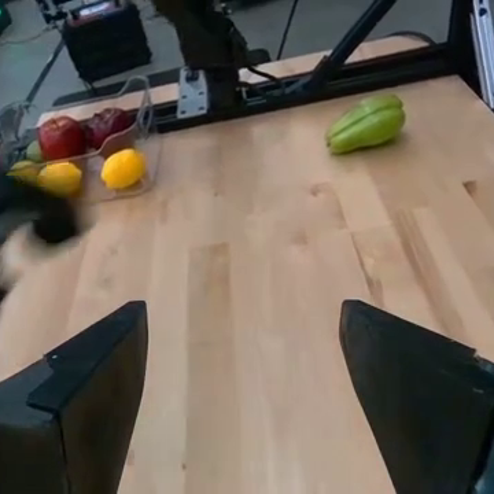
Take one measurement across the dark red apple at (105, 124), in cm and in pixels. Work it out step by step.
Actual size: about 6.9 cm
Endpoints: (88, 137), (125, 111)
Size in pixels = sqrt((125 - 88)^2 + (137 - 111)^2) = 45 px
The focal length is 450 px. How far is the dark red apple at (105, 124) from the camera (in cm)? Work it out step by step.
Depth = focal length * actual size / size in pixels = 450 * 6.9 / 45 = 69.0 cm
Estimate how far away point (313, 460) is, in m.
0.349
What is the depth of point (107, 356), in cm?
7.6
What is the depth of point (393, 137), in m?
0.613
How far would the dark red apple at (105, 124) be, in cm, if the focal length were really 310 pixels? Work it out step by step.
Depth = focal length * actual size / size in pixels = 310 * 6.9 / 45 = 47.5 cm
